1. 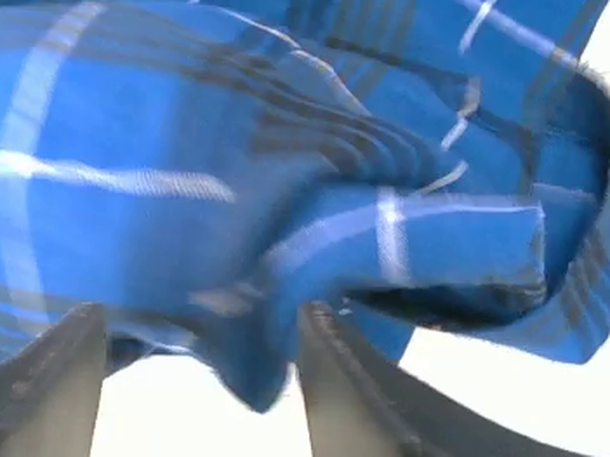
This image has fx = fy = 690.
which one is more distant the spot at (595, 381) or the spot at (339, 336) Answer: the spot at (595, 381)
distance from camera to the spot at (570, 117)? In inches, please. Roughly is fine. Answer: 13 inches
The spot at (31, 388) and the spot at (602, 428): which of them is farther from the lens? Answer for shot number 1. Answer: the spot at (602, 428)
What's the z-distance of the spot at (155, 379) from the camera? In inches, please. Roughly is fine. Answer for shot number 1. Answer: 16 inches
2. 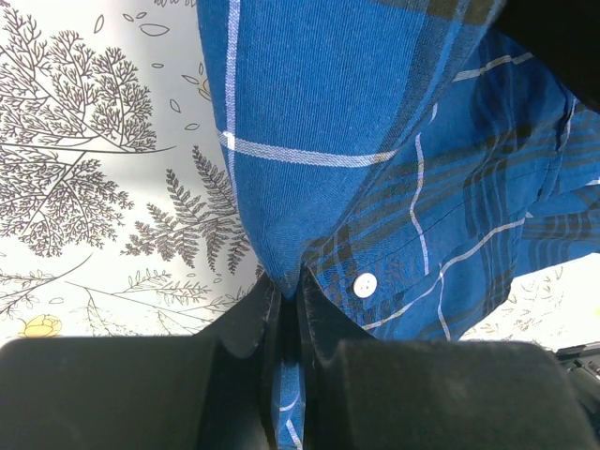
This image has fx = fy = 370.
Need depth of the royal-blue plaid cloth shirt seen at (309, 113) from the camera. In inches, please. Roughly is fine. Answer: 4 inches
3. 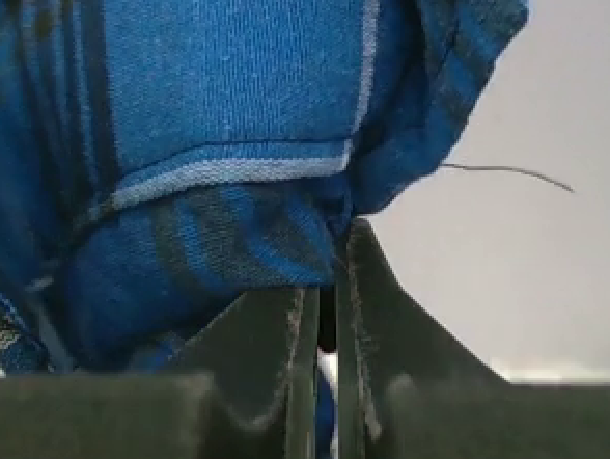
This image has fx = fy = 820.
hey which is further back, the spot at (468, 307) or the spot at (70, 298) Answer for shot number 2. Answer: the spot at (468, 307)
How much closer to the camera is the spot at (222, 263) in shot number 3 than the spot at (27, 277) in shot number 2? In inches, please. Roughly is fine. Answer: 3 inches
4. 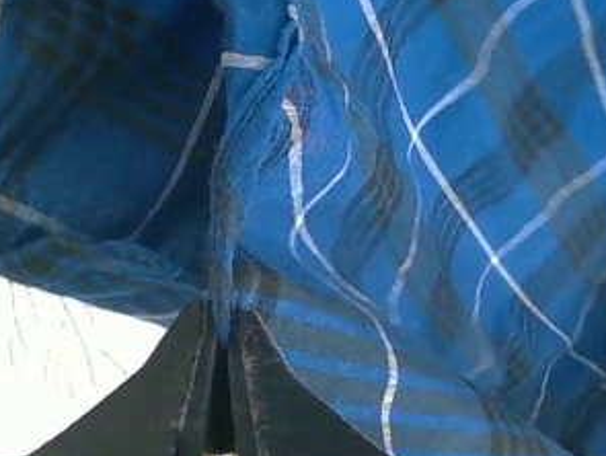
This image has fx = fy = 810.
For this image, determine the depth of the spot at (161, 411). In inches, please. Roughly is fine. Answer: 4 inches
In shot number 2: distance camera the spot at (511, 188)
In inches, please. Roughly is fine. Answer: 9 inches
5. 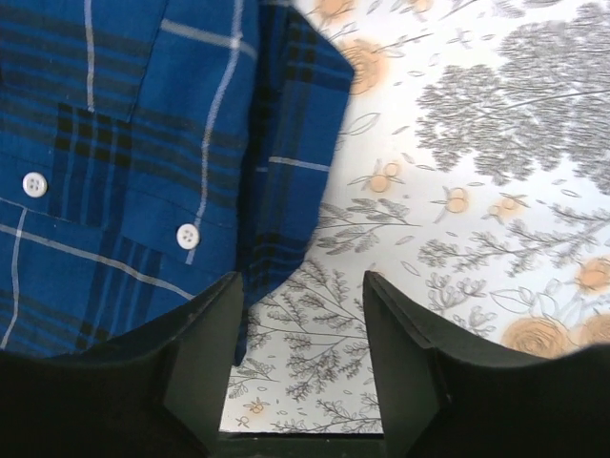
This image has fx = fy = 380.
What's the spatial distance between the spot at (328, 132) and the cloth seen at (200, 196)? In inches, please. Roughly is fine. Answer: 3 inches
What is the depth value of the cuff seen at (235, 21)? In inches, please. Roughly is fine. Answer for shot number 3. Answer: 4 inches
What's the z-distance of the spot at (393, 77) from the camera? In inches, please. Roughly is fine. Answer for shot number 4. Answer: 13 inches
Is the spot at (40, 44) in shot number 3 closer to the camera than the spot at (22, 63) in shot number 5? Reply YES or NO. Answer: YES
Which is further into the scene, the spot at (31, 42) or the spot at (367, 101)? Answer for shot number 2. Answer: the spot at (31, 42)
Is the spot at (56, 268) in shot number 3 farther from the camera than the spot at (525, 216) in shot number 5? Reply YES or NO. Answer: NO
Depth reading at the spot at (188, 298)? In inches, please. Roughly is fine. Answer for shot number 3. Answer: 4 inches
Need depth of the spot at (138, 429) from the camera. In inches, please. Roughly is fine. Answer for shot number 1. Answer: 16 inches
